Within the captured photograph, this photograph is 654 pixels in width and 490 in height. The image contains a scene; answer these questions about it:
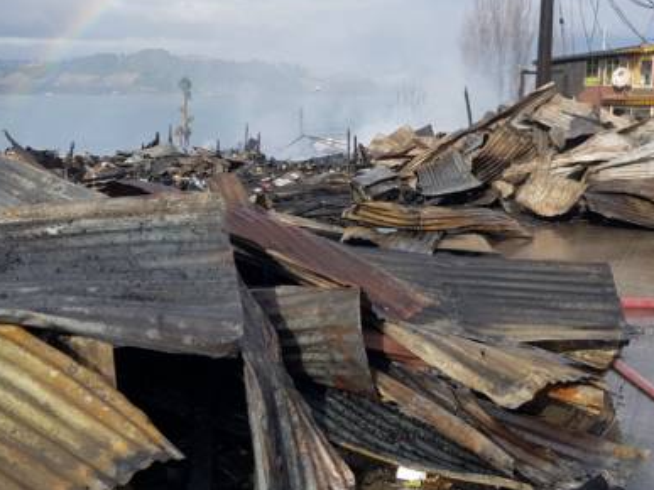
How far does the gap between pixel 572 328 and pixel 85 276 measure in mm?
2782

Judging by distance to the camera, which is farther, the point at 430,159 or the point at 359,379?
the point at 430,159

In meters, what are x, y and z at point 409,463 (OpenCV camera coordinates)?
(0.34, 0.90, 3.23)

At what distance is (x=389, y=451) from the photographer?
3.29 metres

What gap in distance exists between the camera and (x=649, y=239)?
37.0 ft

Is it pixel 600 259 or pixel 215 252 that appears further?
pixel 600 259

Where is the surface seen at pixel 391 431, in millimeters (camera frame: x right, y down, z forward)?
(278, 810, 3400)

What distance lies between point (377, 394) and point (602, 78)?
38.8 meters

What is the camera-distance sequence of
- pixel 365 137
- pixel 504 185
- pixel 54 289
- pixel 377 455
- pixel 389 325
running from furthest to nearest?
pixel 365 137 → pixel 504 185 → pixel 389 325 → pixel 377 455 → pixel 54 289

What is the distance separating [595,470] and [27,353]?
2.42 meters

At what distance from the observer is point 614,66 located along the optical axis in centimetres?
3841

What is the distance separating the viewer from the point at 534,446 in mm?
3479

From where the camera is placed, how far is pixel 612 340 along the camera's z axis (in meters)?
4.42

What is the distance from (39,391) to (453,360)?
77.3 inches

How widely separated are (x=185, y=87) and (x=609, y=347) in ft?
104

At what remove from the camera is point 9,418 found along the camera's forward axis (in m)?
2.48

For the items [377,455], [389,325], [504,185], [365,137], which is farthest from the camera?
[365,137]

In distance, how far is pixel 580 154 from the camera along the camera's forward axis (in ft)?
41.8

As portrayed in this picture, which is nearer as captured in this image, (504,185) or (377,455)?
(377,455)

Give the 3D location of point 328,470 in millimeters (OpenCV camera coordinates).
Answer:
(6, 856, 2977)

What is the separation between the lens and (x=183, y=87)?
3433cm

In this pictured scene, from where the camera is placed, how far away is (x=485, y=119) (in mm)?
14514

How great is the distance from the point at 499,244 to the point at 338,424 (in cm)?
725
